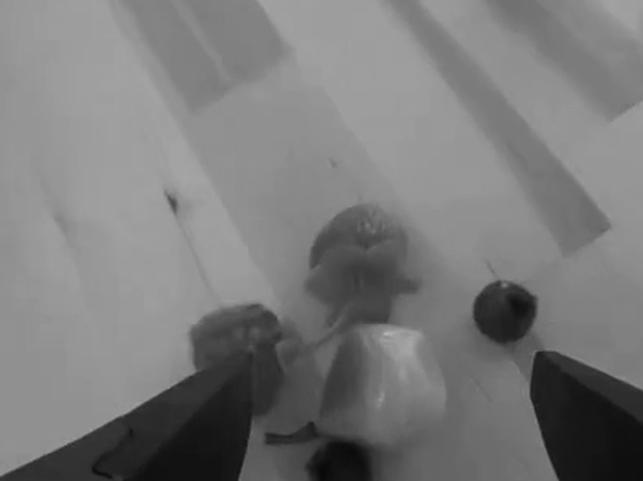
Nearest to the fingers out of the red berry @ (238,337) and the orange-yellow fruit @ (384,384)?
The orange-yellow fruit.

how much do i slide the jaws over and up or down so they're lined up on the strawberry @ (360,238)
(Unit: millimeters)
Left: 9 millimetres, then up: 22 millimetres.

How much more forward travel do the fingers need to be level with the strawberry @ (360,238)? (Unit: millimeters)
25 millimetres.

